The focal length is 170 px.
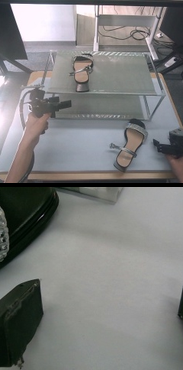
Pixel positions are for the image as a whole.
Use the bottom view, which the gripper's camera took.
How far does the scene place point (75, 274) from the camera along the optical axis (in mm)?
118

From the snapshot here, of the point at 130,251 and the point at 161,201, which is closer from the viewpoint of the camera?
the point at 130,251

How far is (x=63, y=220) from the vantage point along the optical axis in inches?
5.64

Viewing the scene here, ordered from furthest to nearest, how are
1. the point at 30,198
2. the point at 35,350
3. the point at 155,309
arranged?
the point at 30,198 → the point at 155,309 → the point at 35,350

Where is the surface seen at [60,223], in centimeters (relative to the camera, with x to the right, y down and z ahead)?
(-2.6, -4.7, 14.2)

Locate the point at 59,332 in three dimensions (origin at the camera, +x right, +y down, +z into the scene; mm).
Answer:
(-19, 32, 99)

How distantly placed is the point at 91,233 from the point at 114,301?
60 mm

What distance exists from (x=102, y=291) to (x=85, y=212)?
0.077m

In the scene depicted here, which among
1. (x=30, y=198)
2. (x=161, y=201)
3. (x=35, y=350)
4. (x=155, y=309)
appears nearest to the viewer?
(x=35, y=350)

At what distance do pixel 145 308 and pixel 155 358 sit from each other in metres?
0.029

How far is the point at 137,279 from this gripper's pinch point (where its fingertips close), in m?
0.022

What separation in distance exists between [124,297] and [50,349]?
0.181 feet

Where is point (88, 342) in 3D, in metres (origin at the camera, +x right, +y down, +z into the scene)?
(-0.002, 0.037, 0.097)

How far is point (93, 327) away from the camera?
10.0 centimetres

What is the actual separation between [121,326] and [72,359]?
1.35 inches

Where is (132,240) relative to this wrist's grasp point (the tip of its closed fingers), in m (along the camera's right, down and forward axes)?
(0.019, -0.035, 0.011)

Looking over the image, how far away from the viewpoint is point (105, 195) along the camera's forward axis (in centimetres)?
15.2

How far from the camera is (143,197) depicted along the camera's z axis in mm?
157

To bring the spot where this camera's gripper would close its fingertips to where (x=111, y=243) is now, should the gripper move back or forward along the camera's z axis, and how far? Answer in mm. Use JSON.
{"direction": "forward", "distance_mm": 19}

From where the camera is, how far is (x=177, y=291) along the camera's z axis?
0.100m

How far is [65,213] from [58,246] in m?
0.038

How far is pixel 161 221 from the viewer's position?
13.7cm

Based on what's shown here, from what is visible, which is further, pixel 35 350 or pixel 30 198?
pixel 30 198

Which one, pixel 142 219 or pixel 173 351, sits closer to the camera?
pixel 173 351

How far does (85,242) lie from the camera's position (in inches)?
5.19

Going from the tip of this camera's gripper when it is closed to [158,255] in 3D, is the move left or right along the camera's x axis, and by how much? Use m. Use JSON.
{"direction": "right", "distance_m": 0.035}

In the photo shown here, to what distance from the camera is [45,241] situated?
13.2cm
